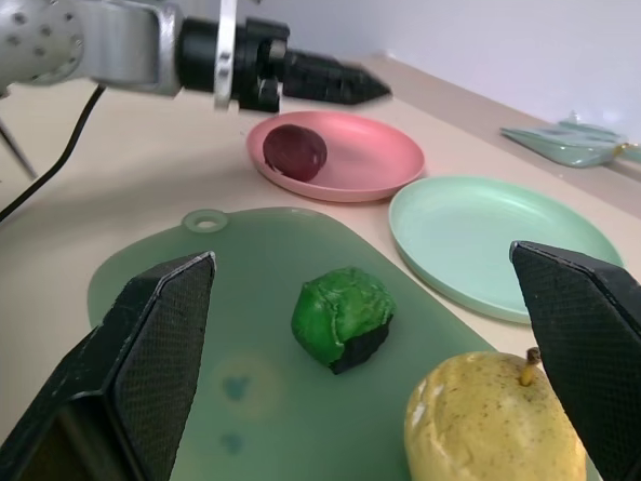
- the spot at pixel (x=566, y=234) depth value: 390 millimeters.
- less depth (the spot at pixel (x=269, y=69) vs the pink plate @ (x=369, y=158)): The spot at pixel (x=269, y=69).
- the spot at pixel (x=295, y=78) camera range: 309 millimeters.
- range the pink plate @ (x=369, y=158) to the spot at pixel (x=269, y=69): 214 millimeters.
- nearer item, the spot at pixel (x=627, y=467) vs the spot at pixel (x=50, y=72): The spot at pixel (x=627, y=467).
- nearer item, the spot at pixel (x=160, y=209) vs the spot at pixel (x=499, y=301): The spot at pixel (x=499, y=301).
